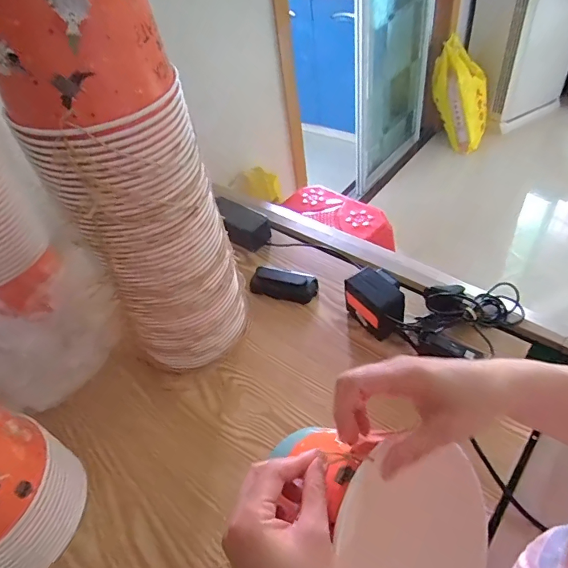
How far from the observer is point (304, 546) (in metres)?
0.26

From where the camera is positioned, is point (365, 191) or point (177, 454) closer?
point (177, 454)

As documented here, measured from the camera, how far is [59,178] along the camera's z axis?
15.67 inches

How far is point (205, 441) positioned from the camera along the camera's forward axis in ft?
1.74

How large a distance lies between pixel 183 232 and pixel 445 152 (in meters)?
2.28

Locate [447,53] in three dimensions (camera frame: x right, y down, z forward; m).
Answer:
(0.798, -1.127, 2.103)

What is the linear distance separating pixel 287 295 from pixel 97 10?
44.6 cm

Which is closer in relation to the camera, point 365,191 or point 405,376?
point 405,376

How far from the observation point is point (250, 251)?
76.8 cm

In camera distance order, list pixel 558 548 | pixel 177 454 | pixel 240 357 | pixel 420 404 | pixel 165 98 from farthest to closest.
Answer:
pixel 240 357 > pixel 177 454 > pixel 165 98 > pixel 558 548 > pixel 420 404

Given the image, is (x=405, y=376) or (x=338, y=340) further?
(x=338, y=340)

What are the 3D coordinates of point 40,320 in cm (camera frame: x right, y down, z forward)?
(-33.0, 4.9, 58.2)

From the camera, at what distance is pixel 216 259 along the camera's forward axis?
53.4 cm

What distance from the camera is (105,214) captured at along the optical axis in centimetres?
41.6

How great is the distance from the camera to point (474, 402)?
298mm

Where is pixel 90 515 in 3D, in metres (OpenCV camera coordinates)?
(-0.219, 0.262, 0.487)

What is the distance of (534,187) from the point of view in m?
2.46

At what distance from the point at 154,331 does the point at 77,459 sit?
0.18 m

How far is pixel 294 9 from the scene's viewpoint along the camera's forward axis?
227.6 cm

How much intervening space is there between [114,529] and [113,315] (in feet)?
0.83

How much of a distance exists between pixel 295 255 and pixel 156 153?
0.38 m

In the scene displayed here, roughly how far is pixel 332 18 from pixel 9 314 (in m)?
2.20

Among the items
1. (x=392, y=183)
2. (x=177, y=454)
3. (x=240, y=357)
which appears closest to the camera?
(x=177, y=454)
